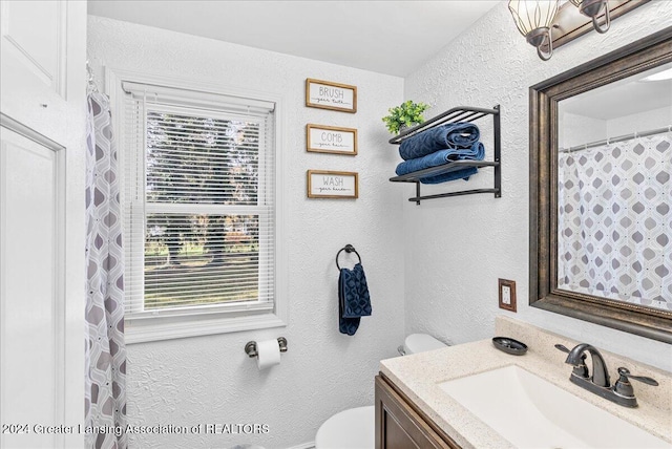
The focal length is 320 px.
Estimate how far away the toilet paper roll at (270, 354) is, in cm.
163.6
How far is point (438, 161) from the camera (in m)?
1.380
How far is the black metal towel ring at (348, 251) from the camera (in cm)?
188.3
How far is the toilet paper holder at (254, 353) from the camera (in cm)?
166.8
